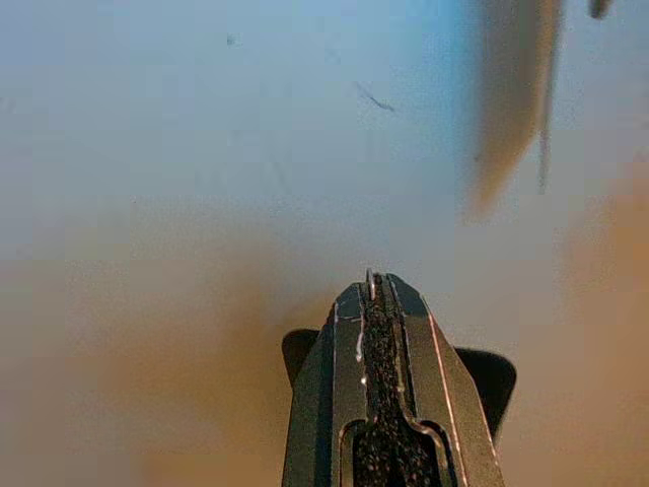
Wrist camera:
Depth of the surface at (402,393) from the viewer (millimeters)?
Answer:
I'd estimate 69 millimetres.
camera to the surface at (363,345) distance pls
(Unit: millimeters)
Answer:
Close to 78 millimetres.
The surface at (403,304) or the surface at (433,461): which one is farther away from the camera?
Answer:
Probably the surface at (403,304).
Please report the distance between the lens and the surface at (355,410). (Unit: millimeters)
Answer:
That's 67 millimetres.
How far are the surface at (360,293) and the surface at (363,345) from each other (millimeters)?
Answer:
About 18 millimetres.
Need depth of the surface at (360,293) from the camera. (Unit: millimeters)
Answer:
The camera is 94 millimetres from the surface at (360,293).
